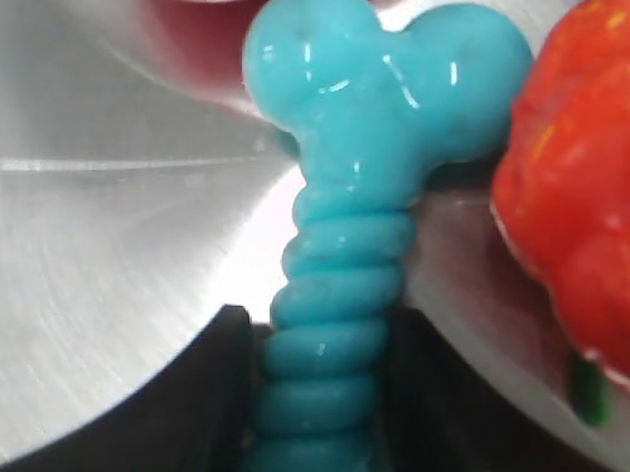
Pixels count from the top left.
How far does the camera sit from the surface at [319, 56]? No need to be exact.
11 centimetres.
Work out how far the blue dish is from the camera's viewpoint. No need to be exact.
The camera can't see the blue dish from here.
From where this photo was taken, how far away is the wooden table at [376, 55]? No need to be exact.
There isn't a wooden table in this view.
How far off is the turquoise bone at [345, 236] from whoever took this picture? No need to be exact.
11 centimetres.
Find the distance between the orange-red bumpy fruit and the camera. No need to be exact.
8 centimetres.
